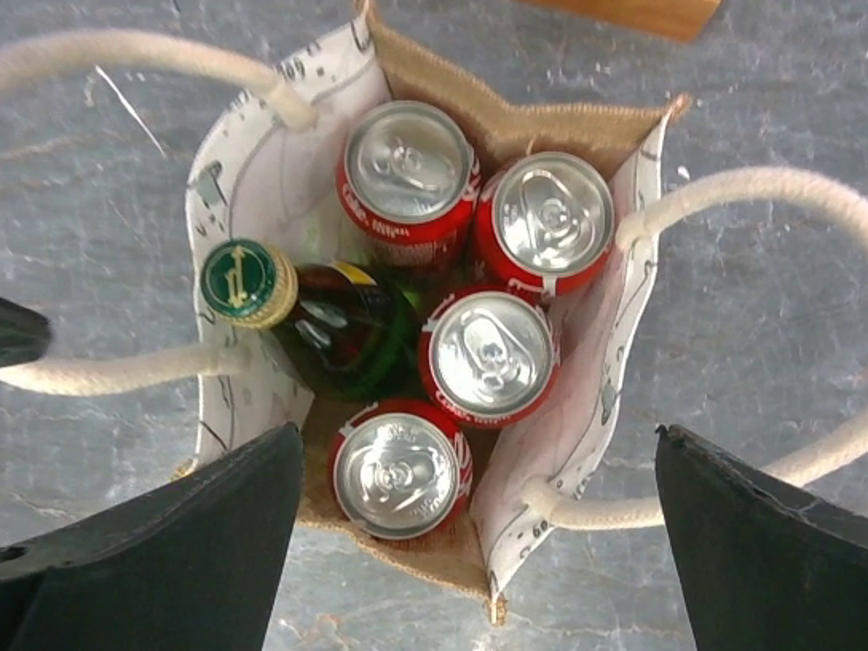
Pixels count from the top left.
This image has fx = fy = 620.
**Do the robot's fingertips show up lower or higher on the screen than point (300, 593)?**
Higher

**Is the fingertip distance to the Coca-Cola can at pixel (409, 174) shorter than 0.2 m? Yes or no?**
Yes

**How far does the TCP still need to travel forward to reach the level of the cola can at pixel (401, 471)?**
0.056 m

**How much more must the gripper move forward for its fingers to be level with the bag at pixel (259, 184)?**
0.155 m

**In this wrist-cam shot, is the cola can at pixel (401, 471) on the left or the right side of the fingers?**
Left

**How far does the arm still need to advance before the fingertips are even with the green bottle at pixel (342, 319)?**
0.097 m

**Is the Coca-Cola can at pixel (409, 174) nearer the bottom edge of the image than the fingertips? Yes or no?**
No

